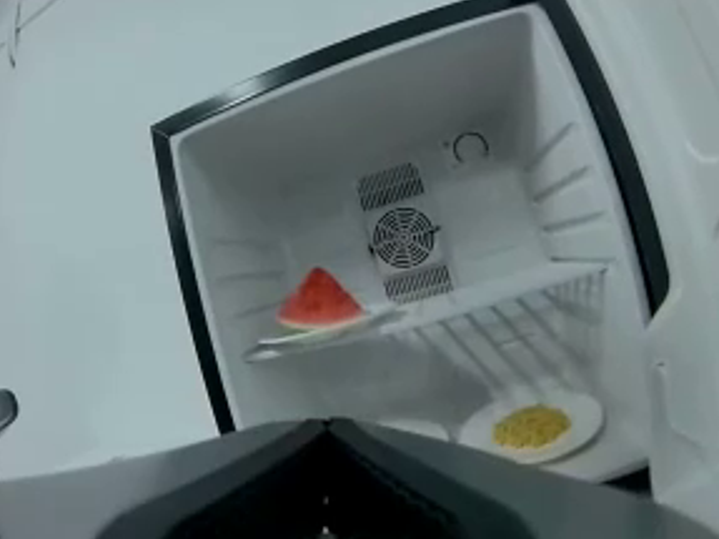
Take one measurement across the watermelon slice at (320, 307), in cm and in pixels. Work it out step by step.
Real span: about 6.5 cm
Endpoints: (298, 330), (342, 286)
Apparent span = sqrt((342 - 298)^2 + (330 - 286)^2) = 62 px
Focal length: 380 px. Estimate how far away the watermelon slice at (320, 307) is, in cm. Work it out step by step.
Distance from the camera = focal length * real span / apparent span = 380 * 6.5 / 62 = 39.8 cm
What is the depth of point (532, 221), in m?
0.459
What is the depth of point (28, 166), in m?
0.941
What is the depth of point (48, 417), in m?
0.885
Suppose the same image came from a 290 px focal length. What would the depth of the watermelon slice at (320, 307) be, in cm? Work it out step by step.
Distance from the camera = focal length * real span / apparent span = 290 * 6.5 / 62 = 30.4 cm
